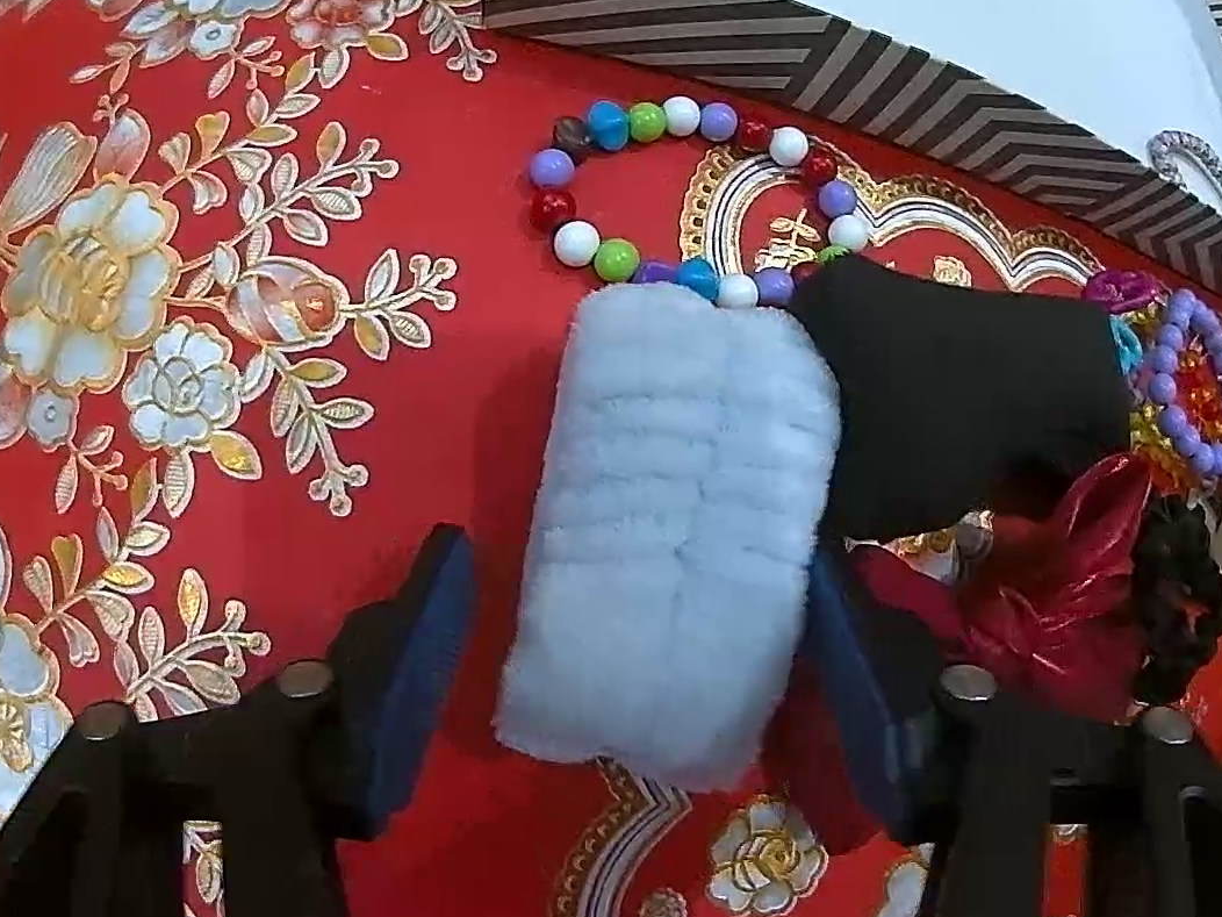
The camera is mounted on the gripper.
Prompt: If a robot asked for the item further left, in the camera's view, chose wrongly, which did it take, the black velvet roll or the white fluffy scrunchie?
Response: The black velvet roll

Prompt: Which way, left or right, should you tell someone standing in front of the camera and facing it to turn so the black velvet roll is straight ahead?
Response: Left

